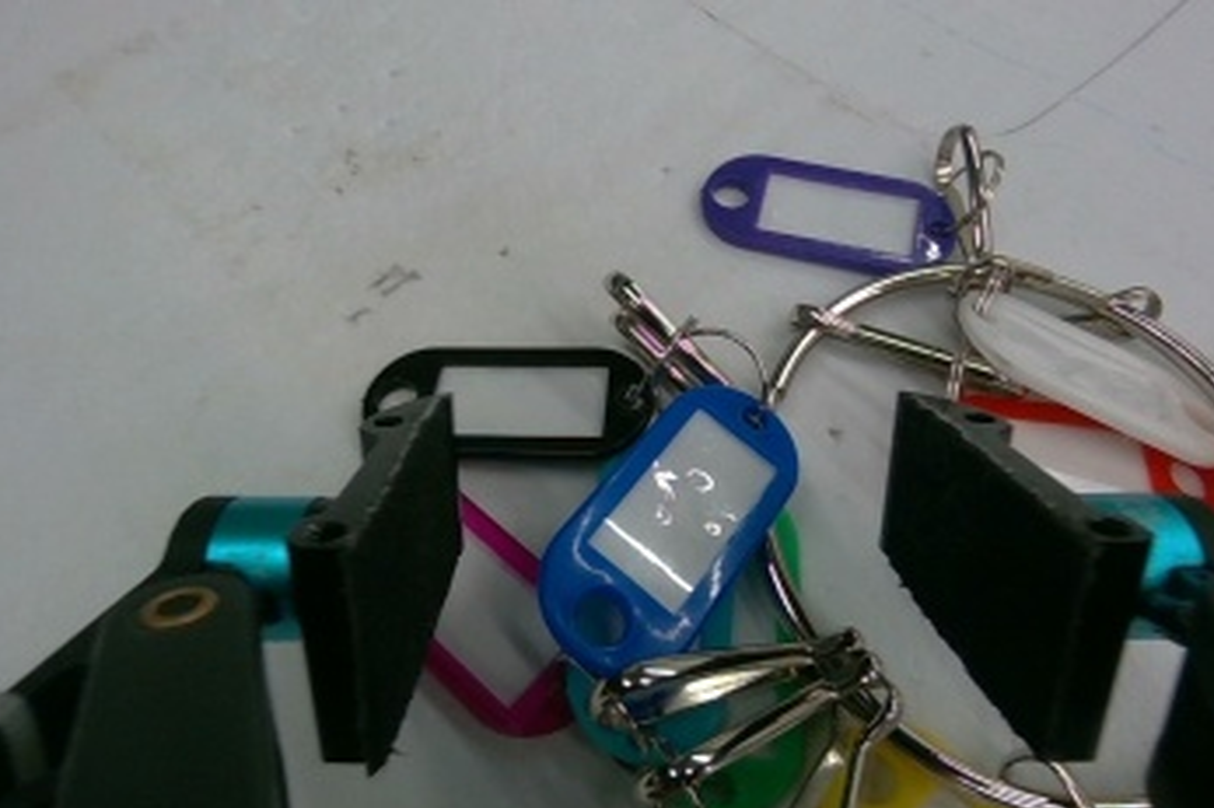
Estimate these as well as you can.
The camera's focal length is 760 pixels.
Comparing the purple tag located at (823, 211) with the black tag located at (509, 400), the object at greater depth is the purple tag.
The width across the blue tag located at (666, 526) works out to 2 centimeters.
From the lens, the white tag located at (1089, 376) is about 12 centimeters away.
